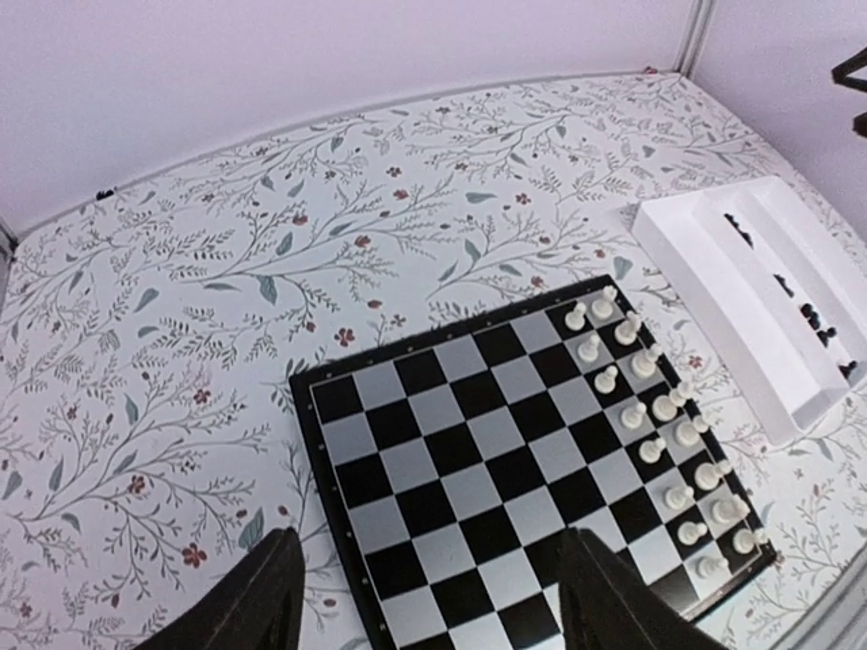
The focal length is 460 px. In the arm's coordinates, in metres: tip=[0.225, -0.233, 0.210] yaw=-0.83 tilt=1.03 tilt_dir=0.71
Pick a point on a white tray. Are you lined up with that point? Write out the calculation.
White tray: pixel (787, 373)
Spot straight below the gripper: (418, 575)
Offset right in the picture ≈ 0.347 m
Offset up in the picture ≈ 0.139 m
Picture right, in the arm's axes = (cos(yaw), sin(yaw)) = (cos(-0.83), sin(-0.83)) = (0.675, -0.738)
Picture up, in the arm's axes = (-sin(yaw), cos(yaw)) = (0.738, 0.675)
Move = offset right × picture right + offset up × picture up = 0.347 × (0.675, -0.738) + 0.139 × (0.738, 0.675) = (0.337, -0.162) m
Target = tip + move = (0.225, -0.233) + (0.337, -0.162) = (0.562, -0.395) m
Distance to move = √(0.337² + (-0.162)²) = 0.374 m
Lined up (within 0.02 m)? 0.374 ≥ 0.02, so no
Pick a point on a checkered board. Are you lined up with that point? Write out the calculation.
Checkered board: pixel (465, 440)
Spot straight below the gripper: (418, 575)
Offset right in the picture ≈ 0.031 m
Offset up in the picture ≈ 0.091 m
Picture right, in the arm's axes = (cos(yaw), sin(yaw)) = (cos(-0.83), sin(-0.83)) = (0.675, -0.738)
Picture up, in the arm's axes = (-sin(yaw), cos(yaw)) = (0.738, 0.675)
Move = offset right × picture right + offset up × picture up = 0.031 × (0.675, -0.738) + 0.091 × (0.738, 0.675) = (0.088, 0.039) m
Target = tip + move = (0.225, -0.233) + (0.088, 0.039) = (0.313, -0.194) m
Distance to move = √(0.088² + 0.039²) = 0.096 m
Lined up (within 0.02 m)? 0.096 ≥ 0.02, so no
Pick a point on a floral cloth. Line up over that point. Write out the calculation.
Floral cloth: pixel (164, 310)
Spot straight below the gripper: (418, 575)
Offset right in the picture ≈ -0.240 m
Offset up in the picture ≈ 0.209 m
Picture right, in the arm's axes = (cos(yaw), sin(yaw)) = (cos(-0.83), sin(-0.83)) = (0.675, -0.738)
Picture up, in the arm's axes = (-sin(yaw), cos(yaw)) = (0.738, 0.675)
Move = offset right × picture right + offset up × picture up = -0.240 × (0.675, -0.738) + 0.209 × (0.738, 0.675) = (-0.008, 0.318) m
Target = tip + move = (0.225, -0.233) + (-0.008, 0.318) = (0.217, 0.085) m
Distance to move = √((-0.008)² + 0.318²) = 0.318 m
Lined up already (within 0.02 m)? 0.318 ≥ 0.02, so no
